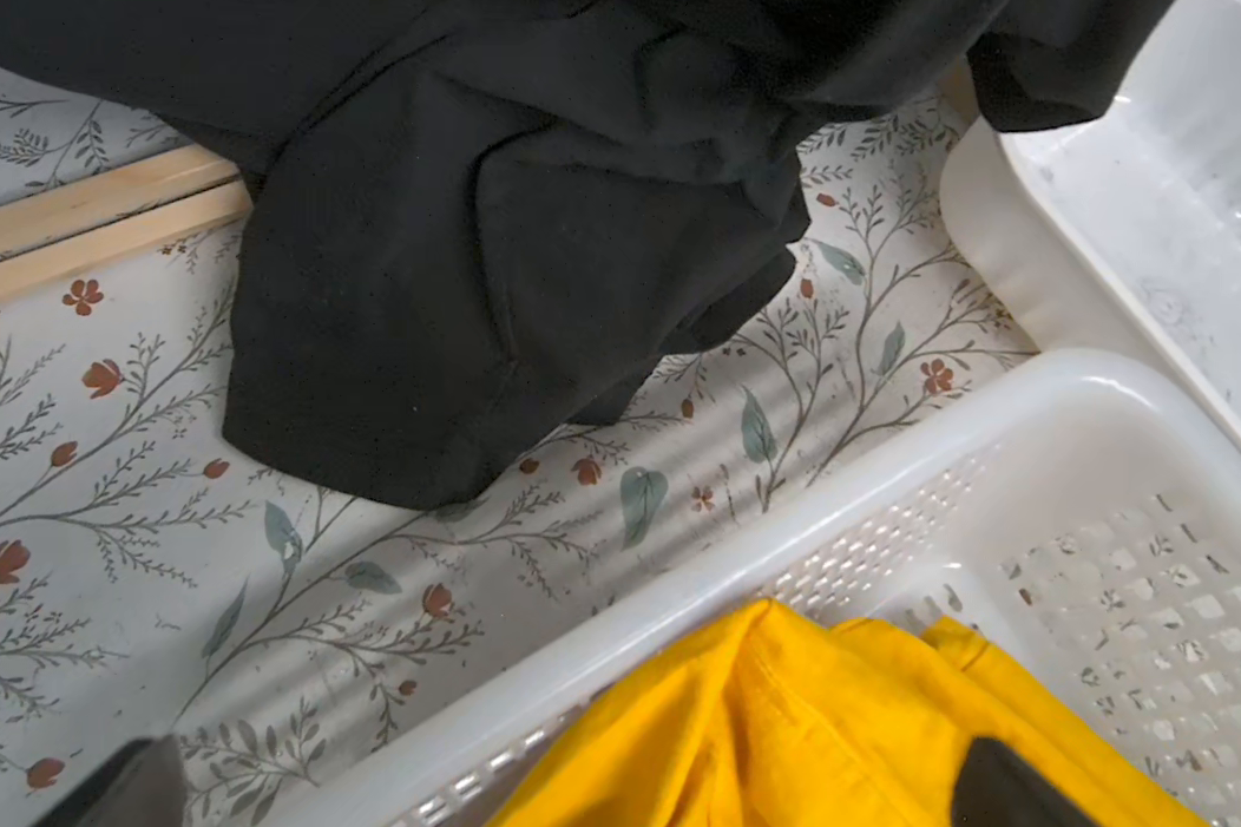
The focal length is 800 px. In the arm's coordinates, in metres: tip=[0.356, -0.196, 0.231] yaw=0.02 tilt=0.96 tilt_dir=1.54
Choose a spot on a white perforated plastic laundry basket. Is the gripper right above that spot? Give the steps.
White perforated plastic laundry basket: pixel (1065, 513)
Spot straight below the gripper: (526, 780)
Error right in the picture ≈ 0.188 m
Error up in the picture ≈ 0.076 m
Picture right, in the arm's axes = (cos(yaw), sin(yaw)) = (cos(0.02), sin(0.02)) = (1.000, 0.020)
Picture up, in the arm's axes = (-sin(yaw), cos(yaw)) = (-0.020, 1.000)
Move = error right × picture right + error up × picture up = 0.188 × (1.000, 0.020) + 0.076 × (-0.020, 1.000) = (0.186, 0.080) m
Goal = tip + move = (0.356, -0.196) + (0.186, 0.080) = (0.542, -0.116) m
Distance to move = √(0.186² + 0.080²) = 0.202 m
Lined up (within 0.02 m)? 0.202 ≥ 0.02, so no
